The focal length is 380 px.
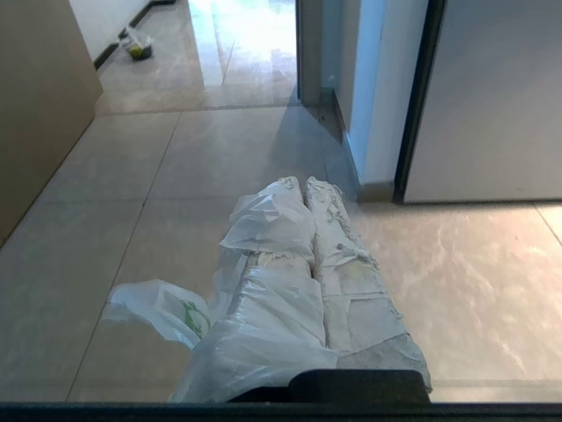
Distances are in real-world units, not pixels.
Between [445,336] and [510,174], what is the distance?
527 mm

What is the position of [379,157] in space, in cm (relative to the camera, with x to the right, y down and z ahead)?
(27.8, -15.3, 109.1)

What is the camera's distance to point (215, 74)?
1.958 meters

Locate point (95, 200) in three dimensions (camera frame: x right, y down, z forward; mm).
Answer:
(-626, -36, 1252)

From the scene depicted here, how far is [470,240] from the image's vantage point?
3.480 feet

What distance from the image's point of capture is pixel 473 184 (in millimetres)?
1108

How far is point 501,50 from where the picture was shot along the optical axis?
0.852 meters

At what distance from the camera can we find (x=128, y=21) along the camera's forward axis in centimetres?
255.8

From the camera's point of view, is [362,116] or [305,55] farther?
[305,55]

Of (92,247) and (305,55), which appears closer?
(92,247)

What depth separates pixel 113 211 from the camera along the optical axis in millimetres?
1208

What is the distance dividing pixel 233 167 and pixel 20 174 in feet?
2.287

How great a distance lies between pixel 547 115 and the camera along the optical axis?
0.965 m

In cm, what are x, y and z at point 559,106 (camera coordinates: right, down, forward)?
(68.8, -25.7, 95.1)

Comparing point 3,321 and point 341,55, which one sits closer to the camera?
point 3,321

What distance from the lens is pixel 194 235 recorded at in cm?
111.2

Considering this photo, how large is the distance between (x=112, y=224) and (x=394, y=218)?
2.818ft

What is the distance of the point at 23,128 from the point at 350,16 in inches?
44.79

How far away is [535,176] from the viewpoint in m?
1.093

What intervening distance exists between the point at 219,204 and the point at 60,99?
2.630 feet

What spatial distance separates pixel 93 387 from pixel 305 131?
3.649 feet

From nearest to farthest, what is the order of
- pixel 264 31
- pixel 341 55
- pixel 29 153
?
pixel 29 153 < pixel 341 55 < pixel 264 31

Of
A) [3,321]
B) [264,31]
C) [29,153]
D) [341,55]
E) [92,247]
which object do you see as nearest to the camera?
[3,321]
